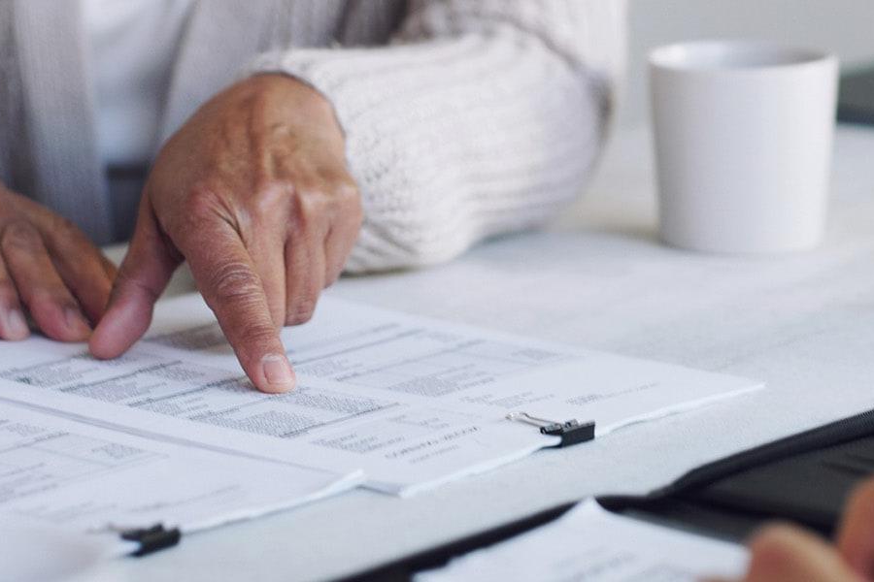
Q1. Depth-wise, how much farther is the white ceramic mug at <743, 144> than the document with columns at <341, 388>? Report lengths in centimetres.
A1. 19

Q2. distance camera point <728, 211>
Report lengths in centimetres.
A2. 117

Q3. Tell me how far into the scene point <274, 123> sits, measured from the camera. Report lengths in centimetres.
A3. 109

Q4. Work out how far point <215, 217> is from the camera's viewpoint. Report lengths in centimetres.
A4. 103

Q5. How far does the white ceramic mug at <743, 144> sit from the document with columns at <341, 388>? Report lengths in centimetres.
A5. 27

